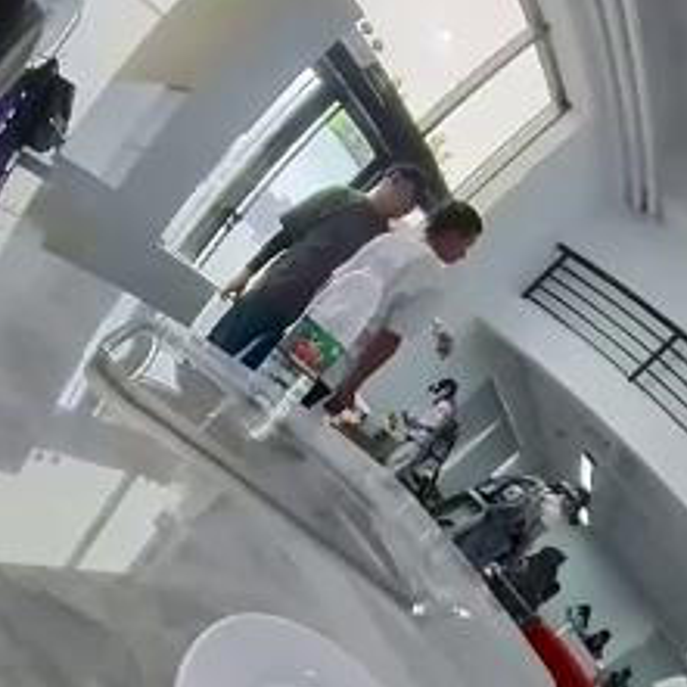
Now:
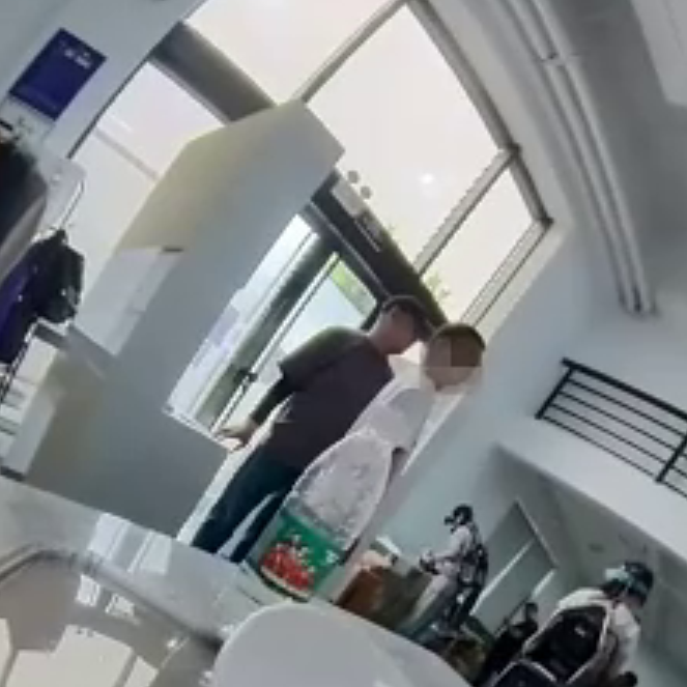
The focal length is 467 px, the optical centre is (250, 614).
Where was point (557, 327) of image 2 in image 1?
[558, 211]
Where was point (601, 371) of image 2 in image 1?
[594, 262]
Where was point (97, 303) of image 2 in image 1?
[91, 133]
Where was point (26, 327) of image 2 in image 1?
[8, 155]
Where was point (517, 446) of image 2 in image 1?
[500, 322]
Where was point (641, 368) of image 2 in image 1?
[635, 267]
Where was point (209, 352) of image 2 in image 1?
[199, 189]
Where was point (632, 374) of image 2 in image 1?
[625, 272]
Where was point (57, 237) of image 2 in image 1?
[48, 65]
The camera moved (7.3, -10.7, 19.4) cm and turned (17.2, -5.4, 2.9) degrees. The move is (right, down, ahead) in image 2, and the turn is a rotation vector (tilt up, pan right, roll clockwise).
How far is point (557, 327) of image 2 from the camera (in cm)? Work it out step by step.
Match in image 1: (558, 211)
Lens distortion: too large to triangulate
Depth by eye ≈ 392.3 cm
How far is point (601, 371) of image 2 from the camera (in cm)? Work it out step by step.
Match in image 1: (594, 262)
Lens distortion: too large to triangulate
Depth by eye ≈ 401.1 cm
